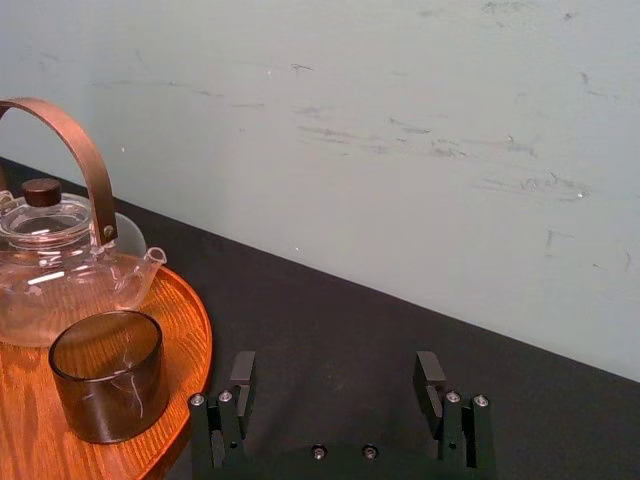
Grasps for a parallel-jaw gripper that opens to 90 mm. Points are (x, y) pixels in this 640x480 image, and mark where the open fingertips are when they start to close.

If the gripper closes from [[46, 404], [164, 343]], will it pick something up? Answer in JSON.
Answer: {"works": true}

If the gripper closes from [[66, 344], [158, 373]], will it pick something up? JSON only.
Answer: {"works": false, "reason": "finger_hits_object"}

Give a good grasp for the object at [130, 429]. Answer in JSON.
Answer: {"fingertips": [[36, 396], [180, 354]]}

